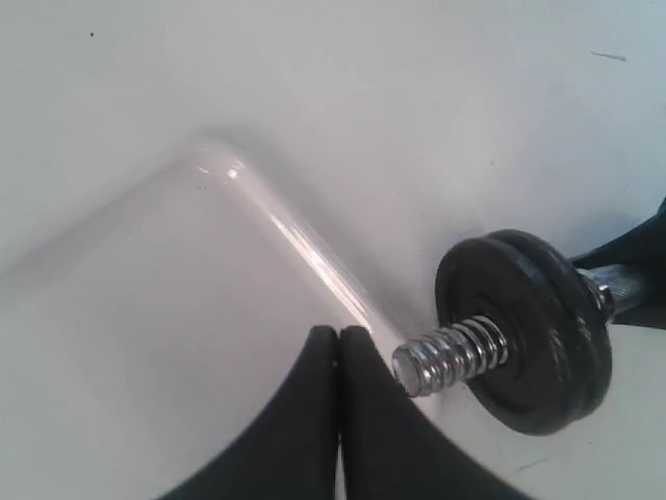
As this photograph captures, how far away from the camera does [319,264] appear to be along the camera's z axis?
276 millimetres

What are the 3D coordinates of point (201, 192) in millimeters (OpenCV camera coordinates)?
(-68, -18, 266)

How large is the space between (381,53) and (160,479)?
0.268m

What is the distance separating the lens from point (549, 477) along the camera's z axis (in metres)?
0.289

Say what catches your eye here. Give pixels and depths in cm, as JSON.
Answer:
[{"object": "plate", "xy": [537, 339], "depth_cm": 18.5}]

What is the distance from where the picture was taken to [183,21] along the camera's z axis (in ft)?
0.964

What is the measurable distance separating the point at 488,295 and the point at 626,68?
11.53 inches

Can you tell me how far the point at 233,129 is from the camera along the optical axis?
28.3cm

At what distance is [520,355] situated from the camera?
0.641 feet

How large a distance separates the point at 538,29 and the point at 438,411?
0.919ft

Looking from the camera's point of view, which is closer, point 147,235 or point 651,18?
point 147,235

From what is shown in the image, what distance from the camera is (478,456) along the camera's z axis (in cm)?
28.0

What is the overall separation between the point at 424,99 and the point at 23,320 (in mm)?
253

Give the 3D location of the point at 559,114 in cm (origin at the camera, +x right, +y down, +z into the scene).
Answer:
(15.9, -7.9, 36.1)

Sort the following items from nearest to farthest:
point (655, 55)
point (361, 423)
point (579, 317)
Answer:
point (361, 423) < point (579, 317) < point (655, 55)

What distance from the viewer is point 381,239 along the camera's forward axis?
29.5 cm

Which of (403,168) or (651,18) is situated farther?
(651,18)

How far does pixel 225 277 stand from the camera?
0.258m
